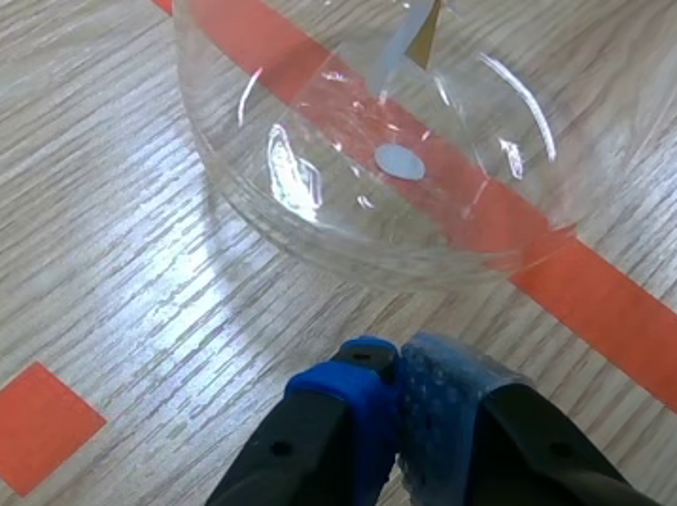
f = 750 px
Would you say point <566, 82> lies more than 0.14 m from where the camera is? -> Yes
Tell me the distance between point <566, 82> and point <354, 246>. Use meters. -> 0.075 m
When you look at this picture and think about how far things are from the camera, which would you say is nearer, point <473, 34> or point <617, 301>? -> Point <617, 301>
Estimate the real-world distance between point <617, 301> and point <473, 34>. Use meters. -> 0.083 m
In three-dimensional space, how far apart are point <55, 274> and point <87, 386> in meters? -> 0.027 m
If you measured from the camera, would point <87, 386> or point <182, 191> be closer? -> Point <87, 386>
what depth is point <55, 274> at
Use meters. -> 0.154 m
